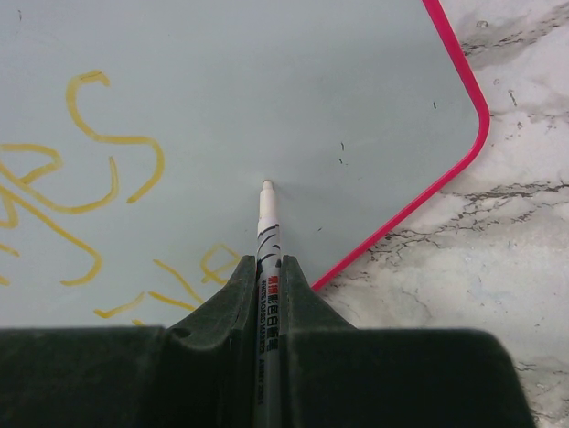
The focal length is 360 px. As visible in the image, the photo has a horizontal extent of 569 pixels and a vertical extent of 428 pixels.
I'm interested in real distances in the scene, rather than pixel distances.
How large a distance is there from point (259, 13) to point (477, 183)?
15.6cm

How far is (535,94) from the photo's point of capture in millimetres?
207

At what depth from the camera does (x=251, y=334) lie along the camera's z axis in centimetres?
10.6

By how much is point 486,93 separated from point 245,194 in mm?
161

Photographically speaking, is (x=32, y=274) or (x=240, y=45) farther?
(x=32, y=274)

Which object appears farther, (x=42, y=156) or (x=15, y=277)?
(x=15, y=277)

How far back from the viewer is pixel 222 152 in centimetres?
17.4

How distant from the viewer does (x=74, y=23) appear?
14.4 centimetres

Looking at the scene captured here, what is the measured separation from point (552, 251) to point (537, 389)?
0.07 meters

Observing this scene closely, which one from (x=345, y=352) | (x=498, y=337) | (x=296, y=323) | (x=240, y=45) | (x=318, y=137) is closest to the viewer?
(x=345, y=352)

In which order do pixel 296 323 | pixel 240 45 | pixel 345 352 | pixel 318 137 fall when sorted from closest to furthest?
pixel 345 352
pixel 296 323
pixel 240 45
pixel 318 137

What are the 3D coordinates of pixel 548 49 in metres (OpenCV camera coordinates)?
(0.154, -0.096, 0.207)

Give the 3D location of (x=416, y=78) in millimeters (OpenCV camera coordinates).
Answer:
(61, -63, 166)

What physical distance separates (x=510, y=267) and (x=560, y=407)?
0.07 meters

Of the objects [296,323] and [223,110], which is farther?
[223,110]

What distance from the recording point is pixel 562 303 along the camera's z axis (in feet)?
0.62

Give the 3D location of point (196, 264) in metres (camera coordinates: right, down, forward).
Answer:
(-0.049, 0.028, 0.201)

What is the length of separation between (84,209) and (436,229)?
197mm

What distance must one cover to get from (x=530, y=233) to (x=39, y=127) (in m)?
0.25

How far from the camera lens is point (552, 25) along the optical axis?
0.21 meters

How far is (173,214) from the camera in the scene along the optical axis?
184 mm

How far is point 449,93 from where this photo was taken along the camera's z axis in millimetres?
176

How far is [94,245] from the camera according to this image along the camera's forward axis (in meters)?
0.18
